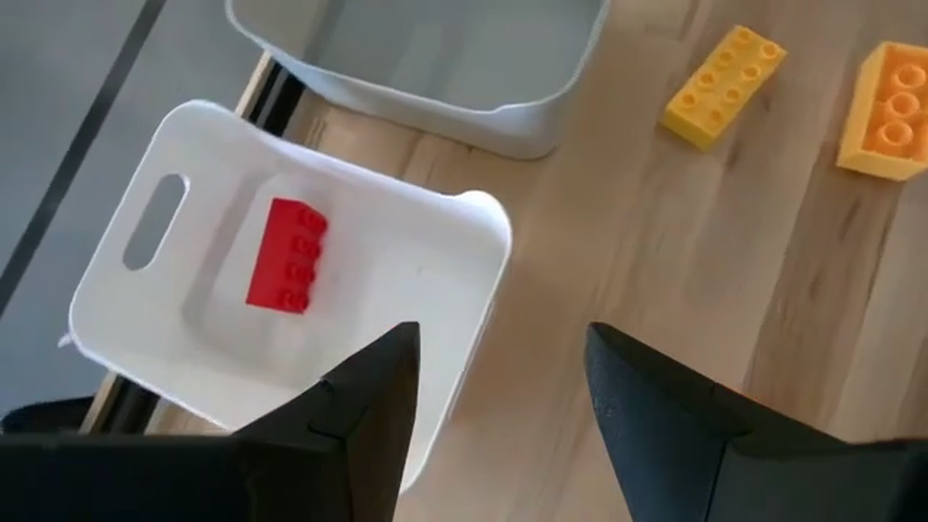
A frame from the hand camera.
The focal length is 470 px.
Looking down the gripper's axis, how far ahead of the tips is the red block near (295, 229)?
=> about 0.16 m
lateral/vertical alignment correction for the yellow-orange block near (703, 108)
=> 0.12 m right / 0.05 m up
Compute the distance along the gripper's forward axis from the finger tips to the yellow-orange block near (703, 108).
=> about 0.17 m
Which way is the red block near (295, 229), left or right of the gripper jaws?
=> left
